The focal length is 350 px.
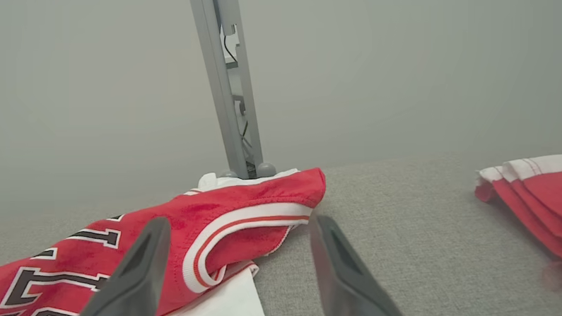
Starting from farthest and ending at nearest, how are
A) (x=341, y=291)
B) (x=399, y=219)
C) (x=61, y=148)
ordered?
(x=61, y=148), (x=399, y=219), (x=341, y=291)

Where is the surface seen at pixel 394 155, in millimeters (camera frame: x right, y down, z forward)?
(220, -2, 724)

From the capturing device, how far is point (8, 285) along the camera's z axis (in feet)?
0.601

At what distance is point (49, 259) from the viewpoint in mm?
198

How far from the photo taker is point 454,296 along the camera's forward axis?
0.707 feet

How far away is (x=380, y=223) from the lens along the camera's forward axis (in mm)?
289

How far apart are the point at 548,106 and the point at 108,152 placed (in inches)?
32.36

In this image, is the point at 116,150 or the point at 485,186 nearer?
the point at 485,186

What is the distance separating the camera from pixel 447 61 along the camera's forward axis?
2.139 feet

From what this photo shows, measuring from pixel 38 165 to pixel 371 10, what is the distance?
661mm

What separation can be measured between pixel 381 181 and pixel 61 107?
55.5 cm

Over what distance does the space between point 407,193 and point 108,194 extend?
57.7 centimetres

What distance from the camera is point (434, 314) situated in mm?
205

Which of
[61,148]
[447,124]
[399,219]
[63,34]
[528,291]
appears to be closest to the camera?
[528,291]

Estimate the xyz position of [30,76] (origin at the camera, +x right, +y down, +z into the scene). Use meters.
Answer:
(-0.430, -0.143, 0.568)

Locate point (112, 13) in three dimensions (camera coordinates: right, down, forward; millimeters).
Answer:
(-268, -230, 551)

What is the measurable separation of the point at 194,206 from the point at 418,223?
0.573ft

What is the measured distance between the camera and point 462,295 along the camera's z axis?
0.706ft

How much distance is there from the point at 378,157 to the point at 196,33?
41.2cm

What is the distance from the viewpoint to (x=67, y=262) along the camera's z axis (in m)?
0.204

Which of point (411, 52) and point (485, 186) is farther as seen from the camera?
point (411, 52)

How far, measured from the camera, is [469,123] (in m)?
0.707
